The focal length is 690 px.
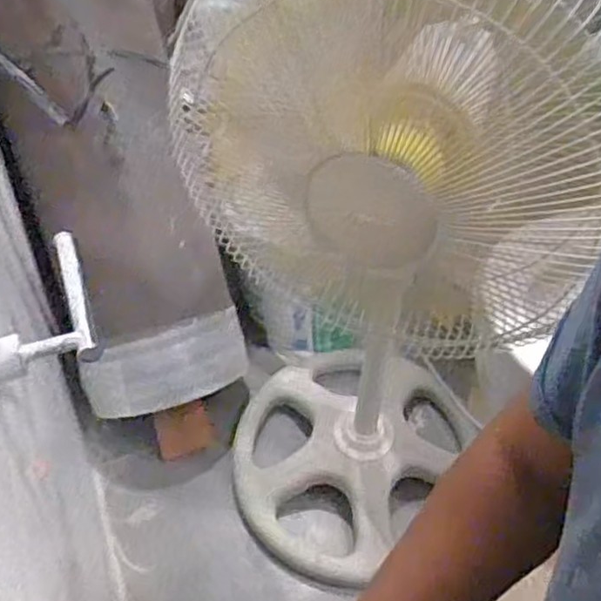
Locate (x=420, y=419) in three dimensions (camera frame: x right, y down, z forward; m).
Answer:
(0.214, 0.212, 1.225)

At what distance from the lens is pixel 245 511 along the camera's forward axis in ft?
3.599

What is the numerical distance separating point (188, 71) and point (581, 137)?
333mm

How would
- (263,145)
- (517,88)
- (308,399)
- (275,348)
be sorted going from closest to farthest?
(517,88), (263,145), (308,399), (275,348)

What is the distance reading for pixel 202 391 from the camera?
1.092 metres

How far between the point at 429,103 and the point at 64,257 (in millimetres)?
364

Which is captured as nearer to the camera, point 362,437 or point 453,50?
point 453,50

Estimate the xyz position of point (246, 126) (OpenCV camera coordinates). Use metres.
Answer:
(-0.047, -0.152, 0.603)

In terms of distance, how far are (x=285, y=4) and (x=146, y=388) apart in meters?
0.711

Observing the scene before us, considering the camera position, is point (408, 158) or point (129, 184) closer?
point (408, 158)

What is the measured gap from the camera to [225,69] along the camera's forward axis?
21.68 inches

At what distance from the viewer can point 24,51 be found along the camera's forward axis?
1.015 m

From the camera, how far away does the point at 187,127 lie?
1.998 ft

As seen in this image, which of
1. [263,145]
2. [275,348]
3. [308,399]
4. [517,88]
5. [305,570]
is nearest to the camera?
[517,88]

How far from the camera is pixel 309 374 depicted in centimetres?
124.9

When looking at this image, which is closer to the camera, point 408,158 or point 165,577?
point 408,158

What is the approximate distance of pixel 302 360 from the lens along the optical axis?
1322 mm

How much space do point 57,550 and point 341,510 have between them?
0.509m

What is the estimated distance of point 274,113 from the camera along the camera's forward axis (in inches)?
23.25

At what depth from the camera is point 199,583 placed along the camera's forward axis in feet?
3.479

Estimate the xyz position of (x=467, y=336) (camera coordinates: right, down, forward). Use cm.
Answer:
(17.6, 3.8, 71.9)

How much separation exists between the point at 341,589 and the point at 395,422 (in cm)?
28.4

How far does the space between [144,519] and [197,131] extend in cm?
70.6
